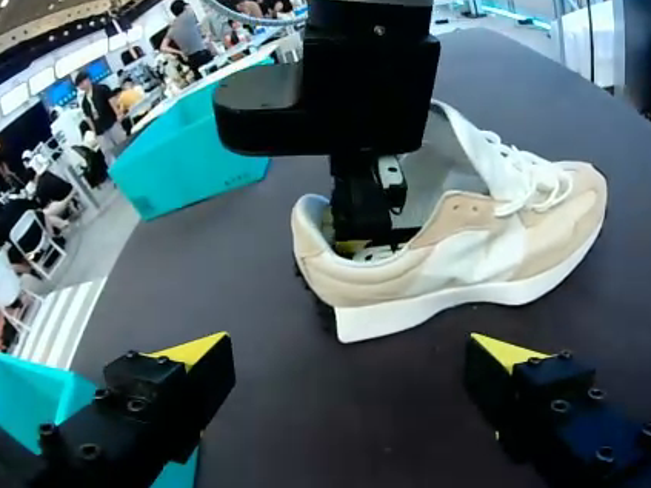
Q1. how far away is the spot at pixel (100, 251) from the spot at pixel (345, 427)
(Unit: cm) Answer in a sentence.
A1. The segment joining the spot at pixel (345, 427) and the spot at pixel (100, 251) has a length of 330.1 cm.

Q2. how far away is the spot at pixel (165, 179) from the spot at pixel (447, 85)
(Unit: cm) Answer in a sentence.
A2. The segment joining the spot at pixel (447, 85) and the spot at pixel (165, 179) has a length of 57.1 cm.

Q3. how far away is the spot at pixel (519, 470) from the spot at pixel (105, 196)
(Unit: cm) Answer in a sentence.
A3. The segment joining the spot at pixel (105, 196) and the spot at pixel (519, 470) has a length of 513.9 cm.

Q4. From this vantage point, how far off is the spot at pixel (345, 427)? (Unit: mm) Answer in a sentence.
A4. The camera sees the spot at pixel (345, 427) at a depth of 224 mm.

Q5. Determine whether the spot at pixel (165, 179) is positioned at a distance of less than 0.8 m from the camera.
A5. yes

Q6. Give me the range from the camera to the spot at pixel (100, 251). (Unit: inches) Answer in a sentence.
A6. The z-distance from the camera to the spot at pixel (100, 251) is 104.6 in.

